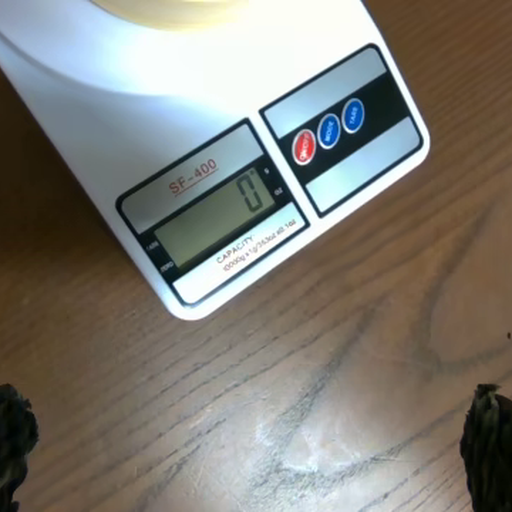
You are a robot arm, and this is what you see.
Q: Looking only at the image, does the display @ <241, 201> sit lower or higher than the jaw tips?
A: higher
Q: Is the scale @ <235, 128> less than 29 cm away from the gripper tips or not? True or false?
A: true
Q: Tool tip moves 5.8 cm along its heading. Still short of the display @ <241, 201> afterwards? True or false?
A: true
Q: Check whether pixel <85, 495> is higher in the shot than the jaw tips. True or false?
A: false
